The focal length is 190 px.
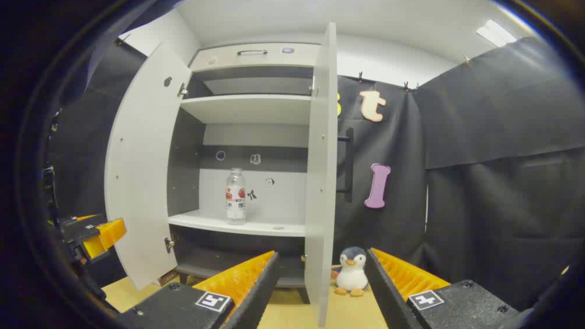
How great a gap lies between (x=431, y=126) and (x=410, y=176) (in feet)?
1.370

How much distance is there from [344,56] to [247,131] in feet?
3.536

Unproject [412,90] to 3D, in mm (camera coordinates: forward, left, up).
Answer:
(1119, -888, 680)

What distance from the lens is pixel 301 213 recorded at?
31.78 inches

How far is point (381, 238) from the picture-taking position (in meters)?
0.995

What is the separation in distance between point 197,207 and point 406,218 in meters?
1.210

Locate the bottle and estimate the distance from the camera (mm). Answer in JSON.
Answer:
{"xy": [234, 196], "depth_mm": 571}

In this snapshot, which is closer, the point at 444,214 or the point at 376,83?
the point at 444,214

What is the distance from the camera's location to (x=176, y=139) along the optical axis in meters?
0.569

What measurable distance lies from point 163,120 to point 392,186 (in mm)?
1210

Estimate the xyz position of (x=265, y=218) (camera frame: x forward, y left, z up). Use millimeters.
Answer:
(774, 120, -260)

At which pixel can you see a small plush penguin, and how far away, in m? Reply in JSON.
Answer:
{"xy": [350, 271], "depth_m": 0.617}

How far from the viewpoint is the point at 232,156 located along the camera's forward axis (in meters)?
0.817

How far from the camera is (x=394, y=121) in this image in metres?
1.092

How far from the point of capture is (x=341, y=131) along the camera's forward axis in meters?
1.112

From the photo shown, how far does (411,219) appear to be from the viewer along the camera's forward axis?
0.987 metres

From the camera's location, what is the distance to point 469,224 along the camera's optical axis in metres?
0.595

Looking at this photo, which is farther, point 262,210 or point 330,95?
point 262,210

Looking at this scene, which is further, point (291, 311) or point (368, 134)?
point (368, 134)
